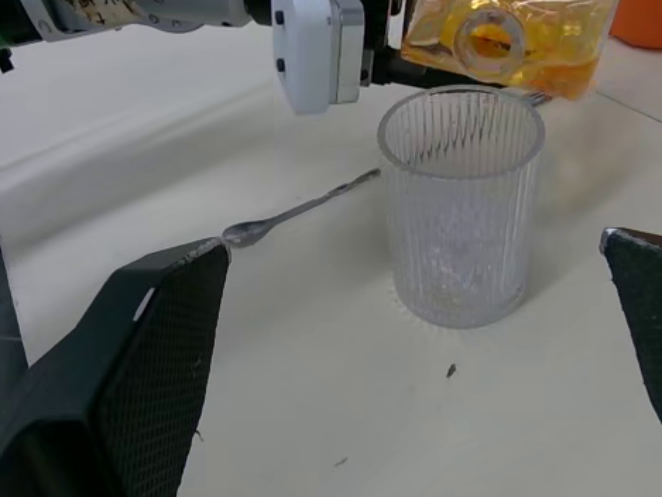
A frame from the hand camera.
Prompt: What's the distance from my viewpoint to the point at [404, 228]?
Response: 24.0 centimetres

Prompt: Between the point at [418, 463] and the point at [256, 151], what's the distance?
Response: 23.8 centimetres

Prompt: What's the distance from my viewpoint to the point at [418, 463]?
Response: 22.4 centimetres

Prompt: How far does the point at [136, 456] lie from the point of view of this shot?
Response: 6.8 centimetres

Prompt: Estimate the real-world distance between the point at [136, 456] and the point at [493, 215].
Response: 17.7 centimetres

Prompt: How far does the point at [521, 346] lie from the point of view of this shot?
Response: 25.4 centimetres

Prompt: please estimate depth for the point at [493, 215]
Response: 21.7 centimetres

Prompt: Estimate how far from the lens the point at [256, 151] is.
Response: 38.5 centimetres

